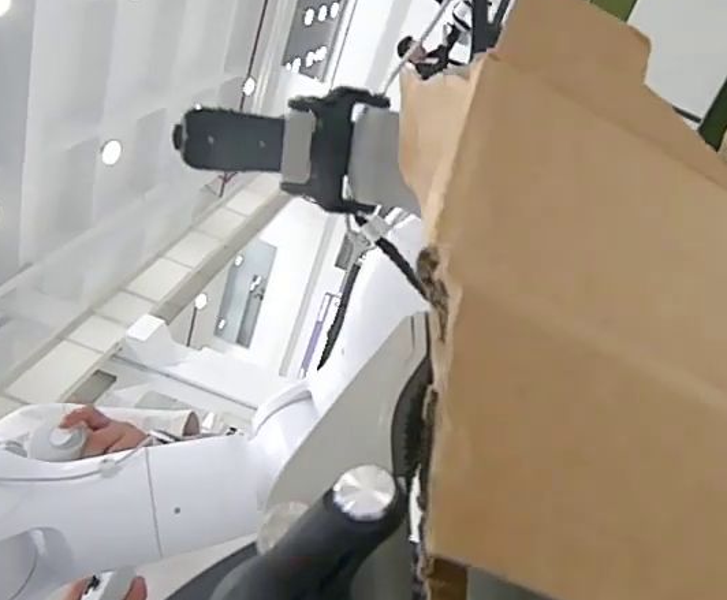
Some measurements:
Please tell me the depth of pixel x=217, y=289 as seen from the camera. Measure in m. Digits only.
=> 6.34
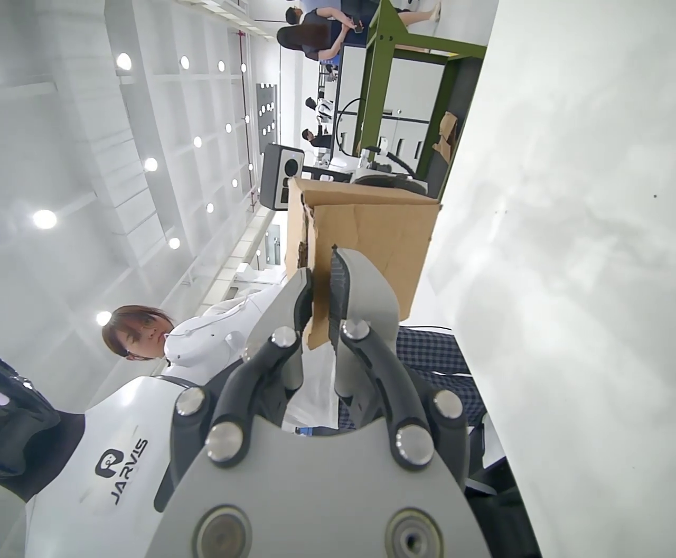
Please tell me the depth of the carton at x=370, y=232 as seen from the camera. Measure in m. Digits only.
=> 0.15
